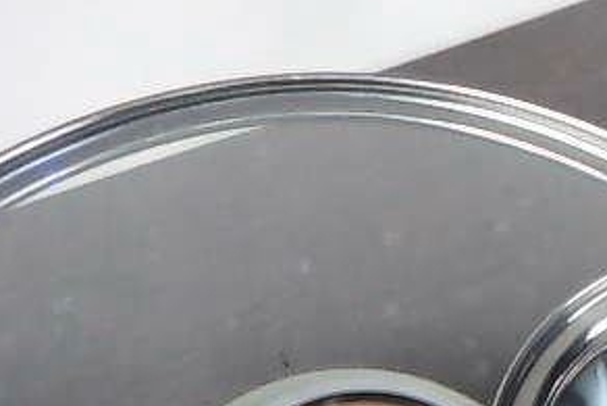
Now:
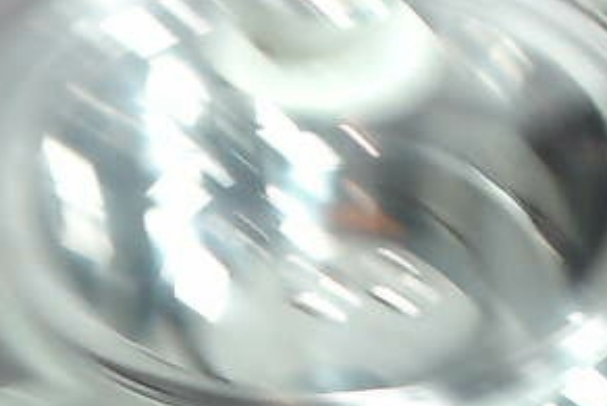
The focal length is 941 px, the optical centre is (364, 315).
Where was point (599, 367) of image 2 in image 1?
out of view
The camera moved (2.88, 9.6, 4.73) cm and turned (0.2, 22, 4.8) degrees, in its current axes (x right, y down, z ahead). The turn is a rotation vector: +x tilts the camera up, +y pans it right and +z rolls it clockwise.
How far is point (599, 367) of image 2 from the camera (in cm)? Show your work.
Same point in image 1: out of view, so can't triangulate
Estimated depth ≈ 28.7 cm
